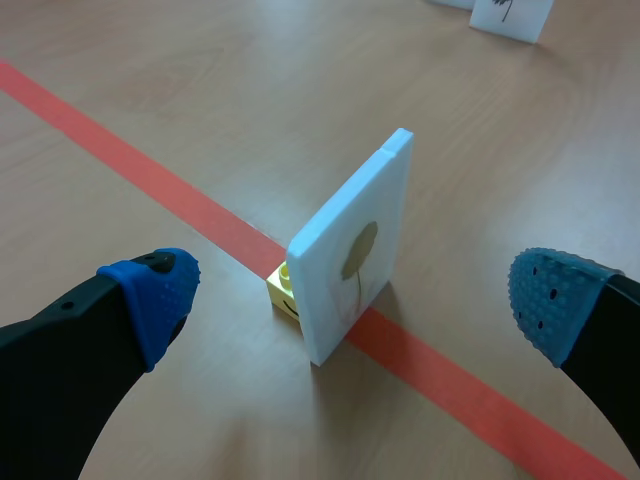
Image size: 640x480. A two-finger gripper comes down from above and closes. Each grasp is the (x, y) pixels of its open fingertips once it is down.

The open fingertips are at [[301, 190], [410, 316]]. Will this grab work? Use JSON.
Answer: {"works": true}

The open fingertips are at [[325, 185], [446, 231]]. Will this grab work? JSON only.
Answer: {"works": true}

